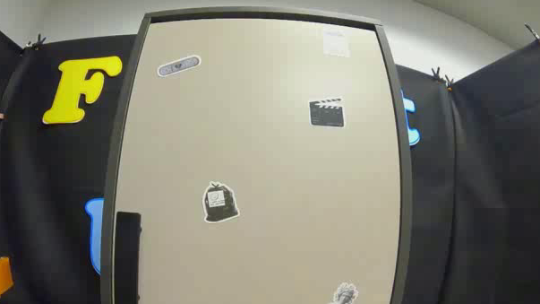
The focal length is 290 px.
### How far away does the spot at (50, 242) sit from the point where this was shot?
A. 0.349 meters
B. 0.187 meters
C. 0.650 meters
C. 0.650 meters

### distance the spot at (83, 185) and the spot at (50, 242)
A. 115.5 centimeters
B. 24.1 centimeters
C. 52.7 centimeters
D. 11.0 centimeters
B. 24.1 centimeters

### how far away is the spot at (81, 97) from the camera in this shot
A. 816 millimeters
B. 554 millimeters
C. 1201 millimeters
A. 816 millimeters

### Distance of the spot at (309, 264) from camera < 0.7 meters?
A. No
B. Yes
B. Yes

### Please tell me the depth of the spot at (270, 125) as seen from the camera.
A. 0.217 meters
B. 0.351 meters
B. 0.351 meters

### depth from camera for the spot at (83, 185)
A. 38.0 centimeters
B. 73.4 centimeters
B. 73.4 centimeters

